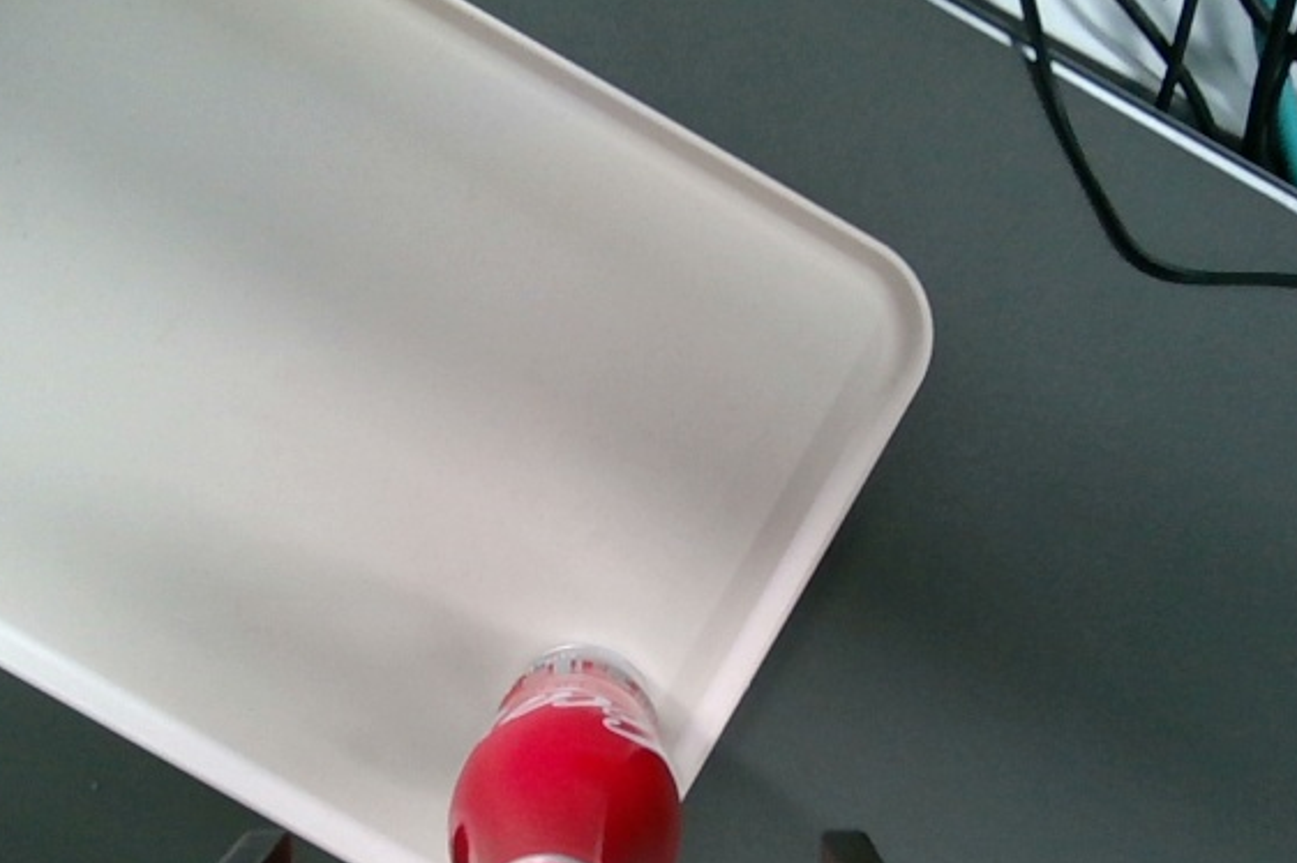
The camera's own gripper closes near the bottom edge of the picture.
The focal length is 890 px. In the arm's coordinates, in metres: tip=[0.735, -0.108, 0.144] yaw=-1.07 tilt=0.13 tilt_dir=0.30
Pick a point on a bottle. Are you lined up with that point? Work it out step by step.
Bottle: pixel (566, 799)
Where the gripper would land: (548, 846)
Offset right in the picture ≈ 0.003 m
Offset up in the picture ≈ 0.003 m
Picture right, in the arm's axes = (cos(yaw), sin(yaw)) = (cos(-1.07), sin(-1.07)) = (0.480, -0.877)
Picture up, in the arm's axes = (-sin(yaw), cos(yaw)) = (0.877, 0.480)
Move = offset right * picture right + offset up * picture up = 0.003 * (0.480, -0.877) + 0.003 * (0.877, 0.480) = (0.004, -0.001) m
New position = tip + move = (0.735, -0.108) + (0.004, -0.001) = (0.739, -0.109) m
Length of the move = sqrt(0.004^2 + (-0.001)^2) = 0.004 m
Lined up (within 0.02 m)? 0.004 < 0.02, so yes
